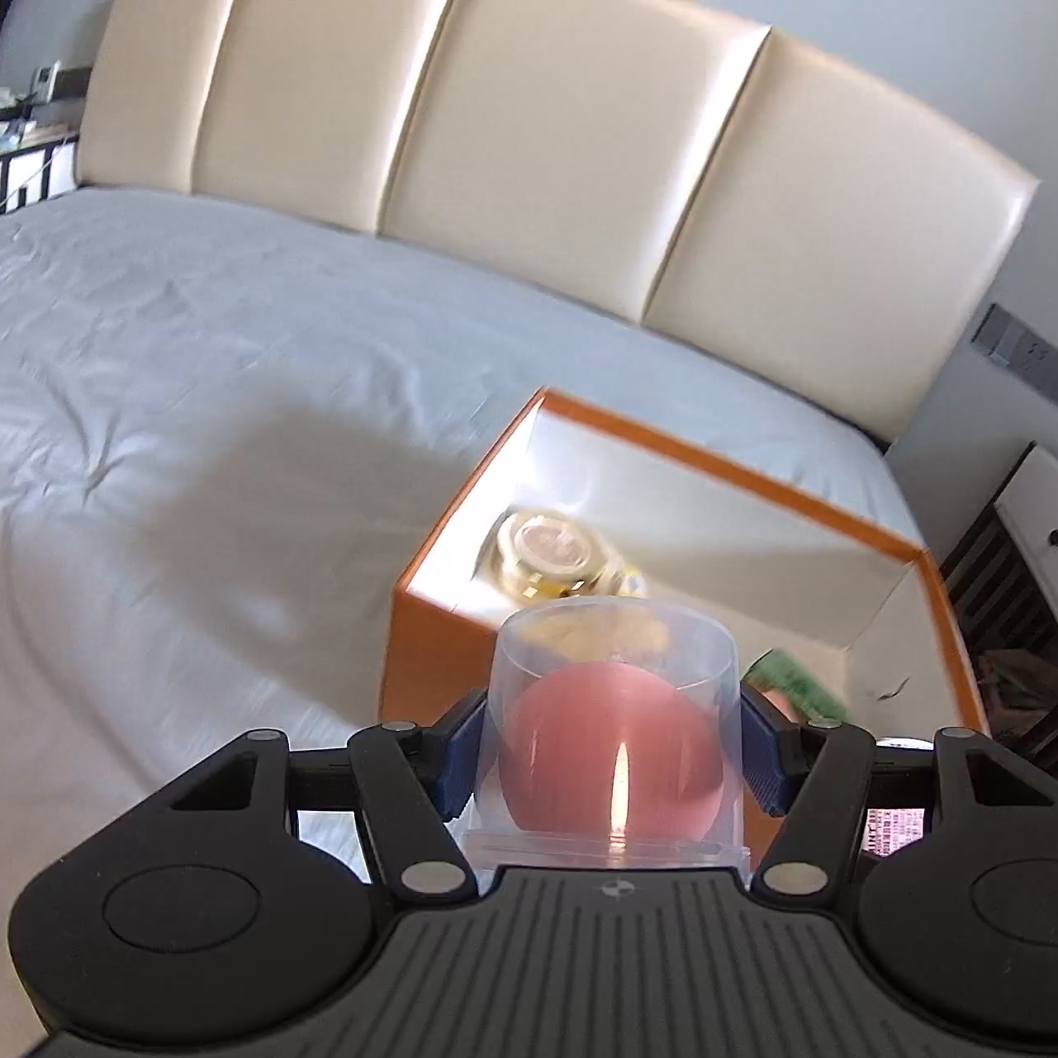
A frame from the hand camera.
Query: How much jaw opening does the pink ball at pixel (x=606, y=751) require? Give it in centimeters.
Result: Roughly 4.3 cm.
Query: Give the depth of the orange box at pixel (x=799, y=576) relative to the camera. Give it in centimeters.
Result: Roughly 43.8 cm.
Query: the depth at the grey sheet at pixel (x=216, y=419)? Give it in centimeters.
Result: Roughly 42.7 cm.
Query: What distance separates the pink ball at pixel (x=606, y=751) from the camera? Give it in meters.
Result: Roughly 0.111 m.
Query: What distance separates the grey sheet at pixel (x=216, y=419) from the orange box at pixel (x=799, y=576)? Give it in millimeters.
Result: Roughly 483 mm.
